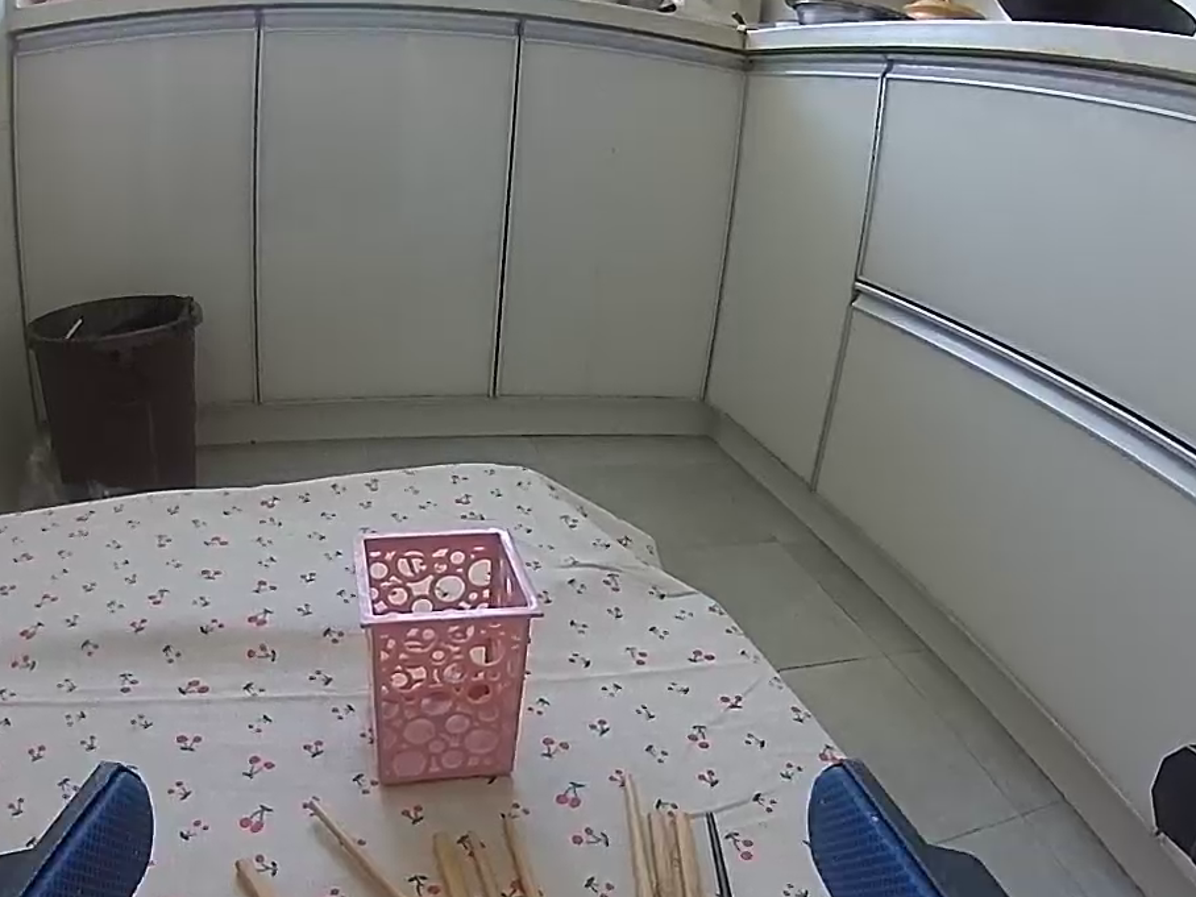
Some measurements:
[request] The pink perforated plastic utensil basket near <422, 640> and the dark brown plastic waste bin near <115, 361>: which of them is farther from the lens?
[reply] The dark brown plastic waste bin
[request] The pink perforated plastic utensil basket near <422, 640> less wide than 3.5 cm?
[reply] Nope
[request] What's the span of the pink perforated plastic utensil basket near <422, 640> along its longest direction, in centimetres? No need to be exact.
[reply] Approximately 12 cm
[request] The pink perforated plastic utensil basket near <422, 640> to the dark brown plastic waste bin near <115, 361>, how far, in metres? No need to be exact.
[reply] Approximately 0.82 m
